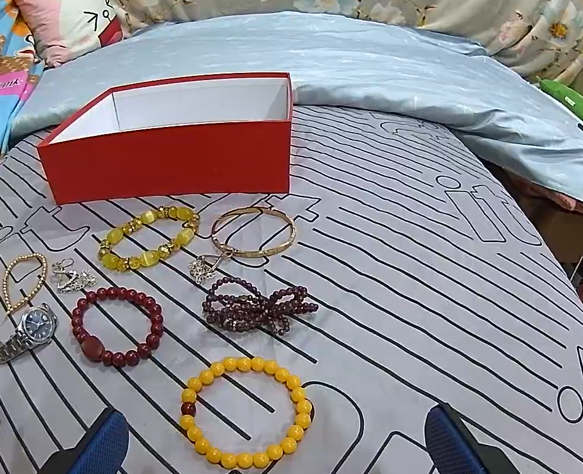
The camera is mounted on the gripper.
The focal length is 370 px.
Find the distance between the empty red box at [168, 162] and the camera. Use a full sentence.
The depth of the empty red box at [168, 162] is 28.8 cm.
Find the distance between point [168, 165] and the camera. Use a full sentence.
The depth of point [168, 165] is 29.0 cm.
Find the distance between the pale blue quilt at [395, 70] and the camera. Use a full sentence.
The depth of the pale blue quilt at [395, 70] is 62.6 cm.
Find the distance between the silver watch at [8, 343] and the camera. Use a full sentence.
The depth of the silver watch at [8, 343] is 17.3 cm.
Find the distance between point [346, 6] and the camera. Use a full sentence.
The depth of point [346, 6] is 106.5 cm.
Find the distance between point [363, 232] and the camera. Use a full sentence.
The depth of point [363, 232] is 27.5 cm.
